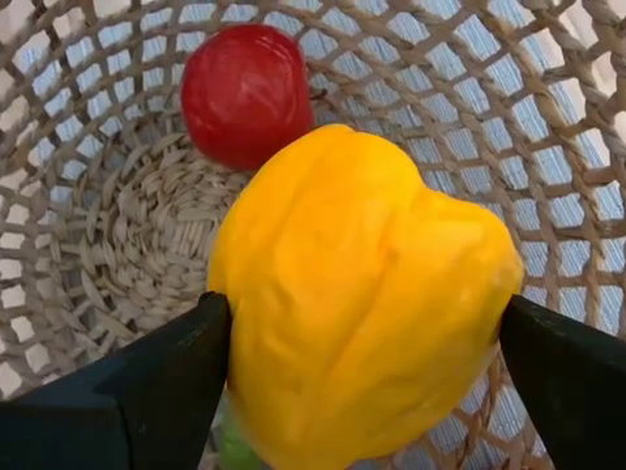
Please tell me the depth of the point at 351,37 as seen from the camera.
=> 25.1 cm
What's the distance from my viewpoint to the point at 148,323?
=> 26.4 cm
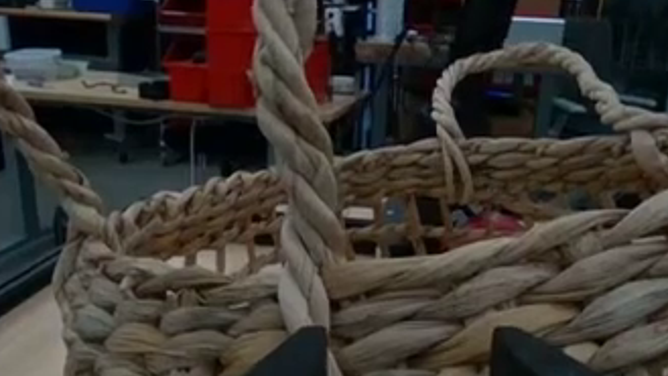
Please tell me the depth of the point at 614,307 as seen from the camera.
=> 12.3 cm
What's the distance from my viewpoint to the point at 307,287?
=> 12.8 cm
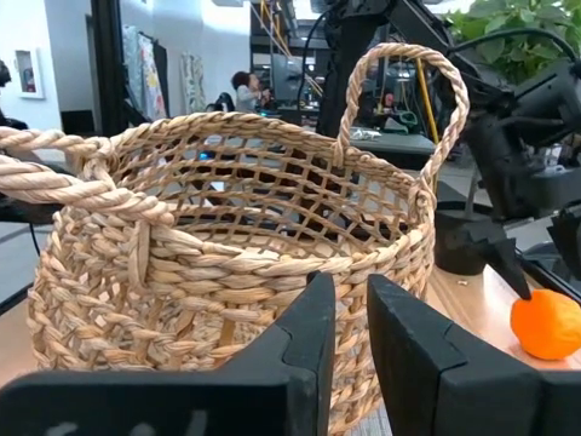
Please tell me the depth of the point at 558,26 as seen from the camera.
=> 46.1 cm
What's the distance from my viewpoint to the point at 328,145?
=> 42.0 cm
